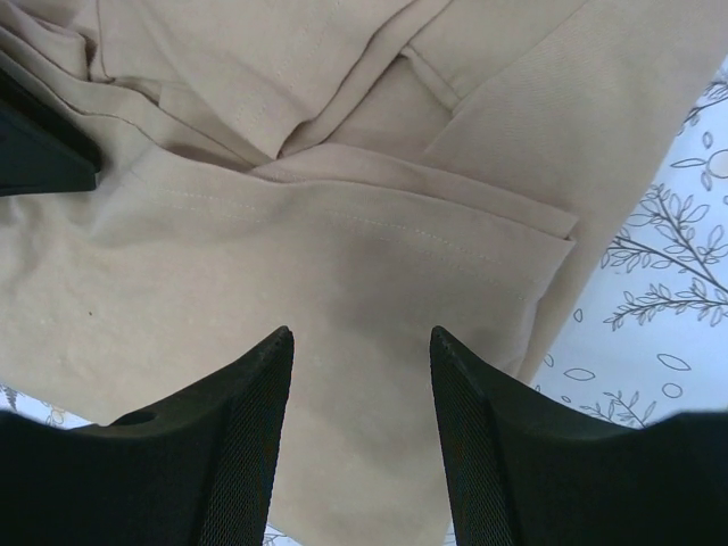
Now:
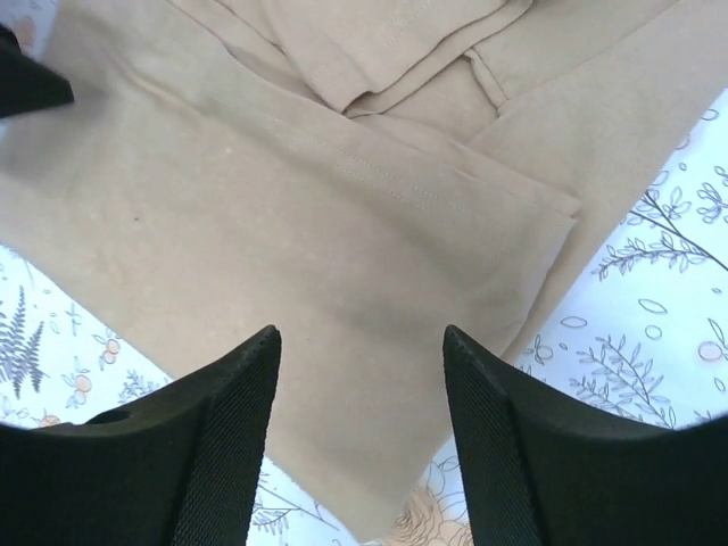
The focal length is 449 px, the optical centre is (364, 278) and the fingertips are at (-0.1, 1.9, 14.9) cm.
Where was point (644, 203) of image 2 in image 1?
[674, 242]
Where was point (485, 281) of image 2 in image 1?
[469, 319]
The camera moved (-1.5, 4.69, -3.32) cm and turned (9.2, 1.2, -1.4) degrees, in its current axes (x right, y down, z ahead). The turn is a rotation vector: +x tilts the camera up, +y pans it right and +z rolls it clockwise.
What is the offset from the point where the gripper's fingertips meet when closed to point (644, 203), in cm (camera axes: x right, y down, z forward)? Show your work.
Same point in image 1: (674, 242)
Lens distortion: small
Without the rotation = (674, 242) rotated by (-9.2, -1.2, 1.4) degrees = (661, 322)
Shift in y = 322 - 203 = 119 px
Pixels from centre = 322 - 278 = 44 px
Depth = (focal length * move down - pixels from centre * move ahead) / shift = (449 * 4.69 - 44 * (-3.32)) / 119 = (2105.81 - (-146.08)) / 119 = 2251.89 / 119 = 18.9 cm
Right of the camera ≈ 11.9 cm
Down from the camera ≈ -3.2 cm
From the fingertips = (right, down, depth) - fingertips = (11.9, -3.2, 18.9) - (-0.1, 1.9, 14.9) = (12.0, -5.1, 4.0) cm
If I closed now, would that point be between the fingertips? no
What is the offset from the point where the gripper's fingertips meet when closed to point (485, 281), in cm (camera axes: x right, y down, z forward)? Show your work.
Same point in image 1: (469, 319)
Lens distortion: small
Without the rotation = (469, 319) rotated by (-9.2, -1.2, 1.4) degrees = (460, 396)
Shift in y = 396 - 281 = 115 px
Pixels from centre = 396 - 278 = 118 px
Depth = (focal length * move down - pixels from centre * move ahead) / shift = (449 * 4.69 - 118 * (-3.32)) / 115 = (2105.81 - (-391.76)) / 115 = 2497.57 / 115 = 21.7 cm
Right of the camera = (x - centre x) * depth / focal length = (485 - 364) * 21.7 / 449 = 5.8 cm
Down from the camera = (y - centre y) * depth / focal length = (281 - 278) * 21.7 / 449 = 0.1 cm
From the fingertips = (right, down, depth) - fingertips = (5.8, 0.1, 21.7) - (-0.1, 1.9, 14.9) = (5.9, -1.8, 6.8) cm
If I closed now, would that point be between the fingertips? no
